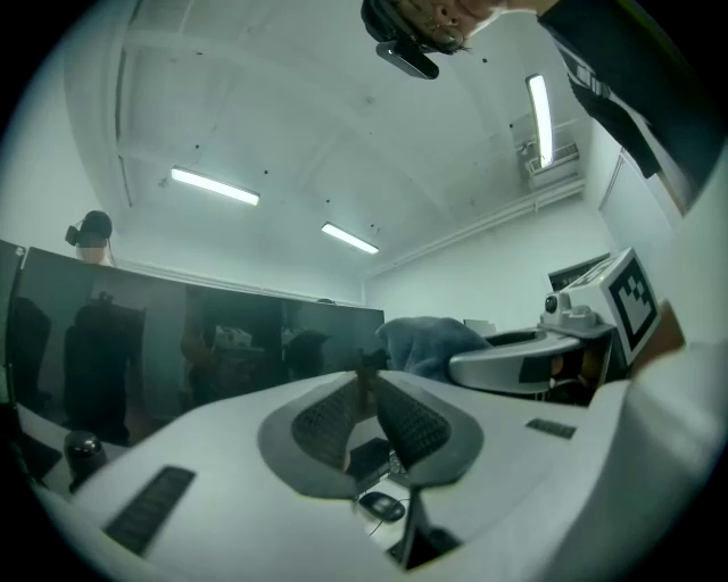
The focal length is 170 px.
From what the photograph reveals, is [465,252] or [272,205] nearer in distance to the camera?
[272,205]

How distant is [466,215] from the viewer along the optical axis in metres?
2.915

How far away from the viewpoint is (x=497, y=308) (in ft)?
7.660

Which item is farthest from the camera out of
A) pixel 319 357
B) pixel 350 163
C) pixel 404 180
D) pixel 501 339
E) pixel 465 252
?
pixel 465 252

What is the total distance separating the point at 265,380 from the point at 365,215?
3.207m

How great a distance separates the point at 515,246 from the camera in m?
2.266

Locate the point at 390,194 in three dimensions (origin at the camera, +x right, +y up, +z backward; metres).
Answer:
(0.418, 1.571, -2.607)

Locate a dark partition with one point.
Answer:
[170, 341]

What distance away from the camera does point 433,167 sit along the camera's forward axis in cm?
210.4

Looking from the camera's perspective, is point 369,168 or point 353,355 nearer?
point 353,355

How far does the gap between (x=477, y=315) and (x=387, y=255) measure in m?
2.456

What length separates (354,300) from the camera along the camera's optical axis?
13.953ft

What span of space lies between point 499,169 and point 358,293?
3901mm

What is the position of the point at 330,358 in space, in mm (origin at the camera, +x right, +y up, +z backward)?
(-51, -102, -240)

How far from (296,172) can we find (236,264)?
72.72 inches

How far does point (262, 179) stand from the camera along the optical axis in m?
2.044

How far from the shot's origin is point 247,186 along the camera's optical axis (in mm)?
2092

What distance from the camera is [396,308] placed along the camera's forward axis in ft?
12.327
